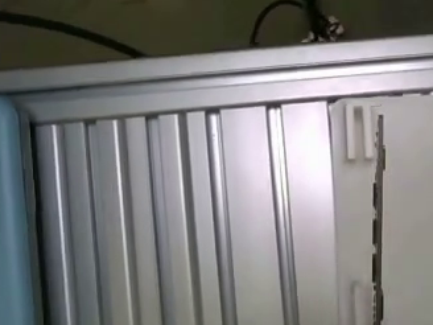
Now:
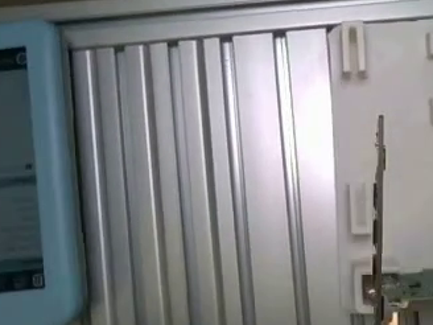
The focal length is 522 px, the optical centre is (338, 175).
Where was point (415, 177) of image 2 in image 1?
[428, 274]
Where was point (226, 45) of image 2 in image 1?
[213, 118]
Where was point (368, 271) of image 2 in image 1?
out of view
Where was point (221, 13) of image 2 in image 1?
[206, 83]
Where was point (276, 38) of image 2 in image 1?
[270, 111]
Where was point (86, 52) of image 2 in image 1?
[51, 126]
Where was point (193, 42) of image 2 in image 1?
[175, 116]
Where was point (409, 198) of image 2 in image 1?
[422, 298]
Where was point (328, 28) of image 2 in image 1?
[329, 101]
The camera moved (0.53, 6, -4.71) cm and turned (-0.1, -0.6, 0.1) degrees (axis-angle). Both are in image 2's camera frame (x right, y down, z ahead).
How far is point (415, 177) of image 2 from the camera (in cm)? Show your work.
In image 1: (428, 274)
Lens distortion: small
With the camera's turn undone = (428, 274) rotated by (0.1, 0.6, -0.1) degrees = (434, 273)
Disparity in y = 273 − 177 = 96 px
Pixels from centre = 273 − 175 = 98 px
Depth = (focal length × move down − pixels from centre × move ahead) / disparity = (522 × 6 − 98 × (-4.71)) / 96 = (3132 − (-461.58)) / 96 = 3593.58 / 96 = 37.4 cm
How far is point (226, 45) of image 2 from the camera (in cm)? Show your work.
In image 1: (213, 118)
Lens distortion: small
With the camera's turn undone = (213, 118) rotated by (0.1, 0.6, -0.1) degrees = (219, 117)
Disparity in y = 117 − 45 = 72 px
Pixels from centre = 117 − 175 = -58 px
Depth = (focal length × move down − pixels from centre × move ahead) / disparity = (522 × 6 − (-58) × (-4.71)) / 72 = (3132 − 273.18) / 72 = 2858.82 / 72 = 39.7 cm
